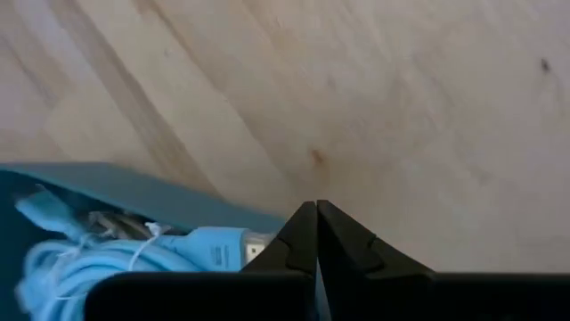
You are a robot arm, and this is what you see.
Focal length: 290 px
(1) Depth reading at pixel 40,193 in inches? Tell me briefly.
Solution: About 6.7 in.
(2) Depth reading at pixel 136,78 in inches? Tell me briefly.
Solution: About 8.1 in.
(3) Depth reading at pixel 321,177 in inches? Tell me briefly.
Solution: About 7.3 in.
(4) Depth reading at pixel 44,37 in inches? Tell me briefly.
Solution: About 8.6 in.
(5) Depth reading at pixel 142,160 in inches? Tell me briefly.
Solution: About 8.5 in.
